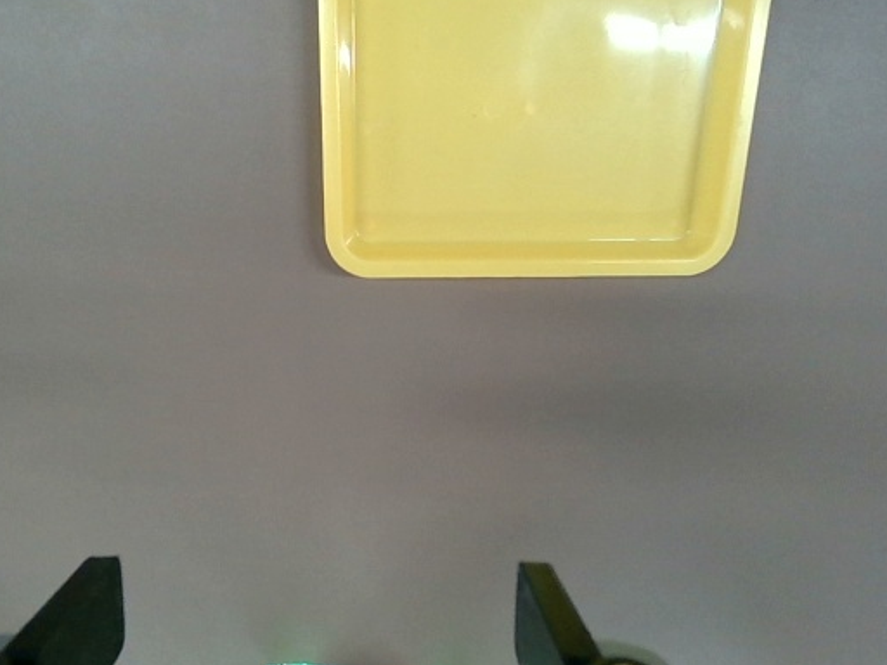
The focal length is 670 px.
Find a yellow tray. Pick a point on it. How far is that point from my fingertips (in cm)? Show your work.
Where the fingertips would meet: at (325, 574), depth ≈ 16.4 cm
Yellow tray: at (541, 77), depth ≈ 53.3 cm
Forward = object depth - fingertip depth = 53.3 - 16.4 = 36.9 cm
Right of the fingertips ≈ 14.8 cm
Down from the fingertips ≈ -26.2 cm
Total distance = sqrt(forward^2 + right^2 + down^2) = sqrt(36.9^2 + 14.8^2 + (-26.2)^2) = 47.6 cm
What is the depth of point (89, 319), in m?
0.59
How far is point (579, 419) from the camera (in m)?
0.62
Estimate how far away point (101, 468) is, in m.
0.64
